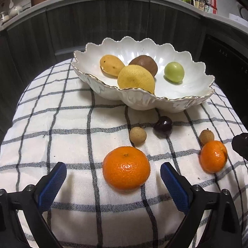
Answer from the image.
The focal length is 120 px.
The distance from the camera to pixel (90, 97) is two hundred ten millimetres.
The distance from the camera to the checked cloth located at (68, 133) is one hundred fifty-eight millimetres.
The distance from the camera to the yellow fruit located at (112, 65) is two hundred twenty-four millimetres.
The distance from the camera to the dark plum located at (162, 126) is one hundred fifty-six millimetres.
The distance from the camera to the green fruit located at (174, 71) is two hundred twenty-six millimetres.
The distance from the camera to pixel (34, 192) is fifty-three millimetres.
The photo places the lemon located at (135, 79) at a depth of one hundred sixty-four millimetres.
Measured from the camera, pixel (194, 181) is one hundred twenty-five millimetres away.
